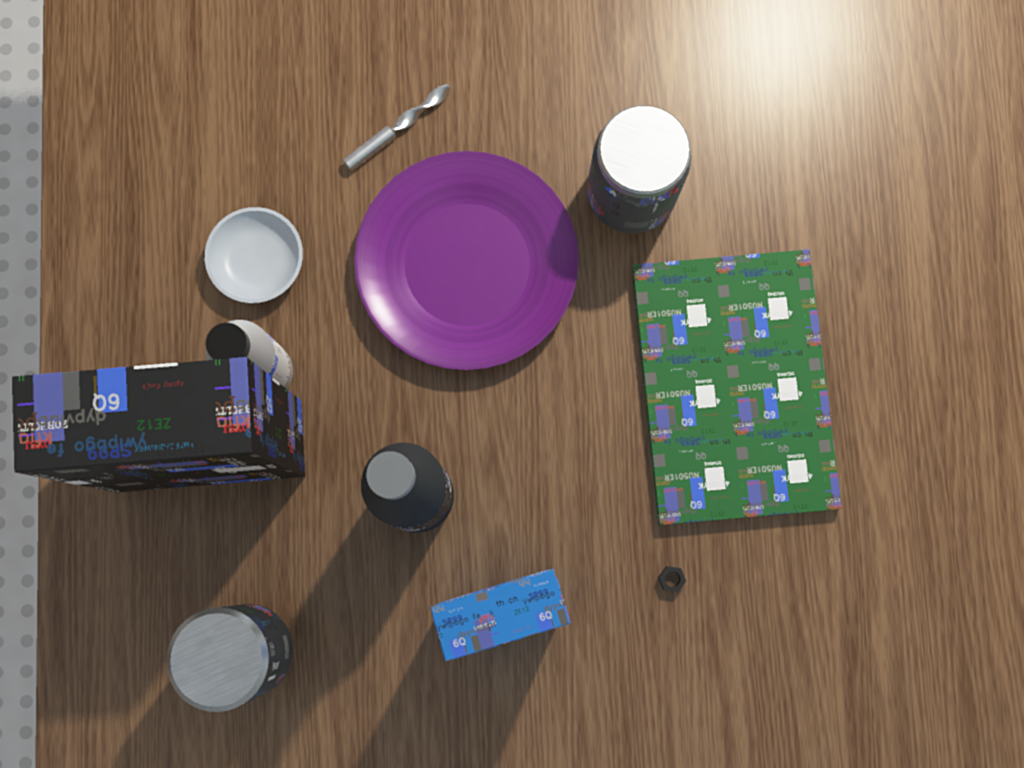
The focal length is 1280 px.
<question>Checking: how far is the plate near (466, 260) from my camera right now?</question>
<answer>In this image, the depth of the plate near (466, 260) is roughly 107.3 centimeters.</answer>
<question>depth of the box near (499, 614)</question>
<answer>The picture puts the box near (499, 614) at a depth of 86.1 centimeters.</answer>
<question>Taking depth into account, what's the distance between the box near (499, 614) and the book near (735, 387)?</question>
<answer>distance from the box near (499, 614) to the book near (735, 387) is roughly 30.7 centimeters</answer>
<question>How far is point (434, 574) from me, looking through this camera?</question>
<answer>The range from the camera to point (434, 574) is 104.0 centimeters.</answer>
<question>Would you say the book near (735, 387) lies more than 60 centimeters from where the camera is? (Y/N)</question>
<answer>Y</answer>
